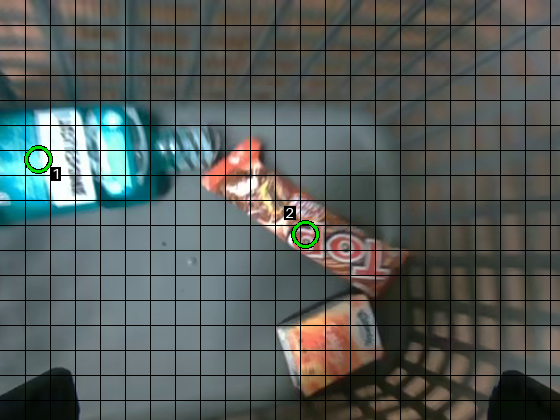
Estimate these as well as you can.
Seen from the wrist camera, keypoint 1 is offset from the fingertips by 14.7 centimeters to the left.
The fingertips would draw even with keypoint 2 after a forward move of 23.2 centimeters.
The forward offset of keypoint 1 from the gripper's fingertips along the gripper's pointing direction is 18.5 centimeters.
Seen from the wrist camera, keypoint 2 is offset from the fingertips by 1.9 centimeters to the right.
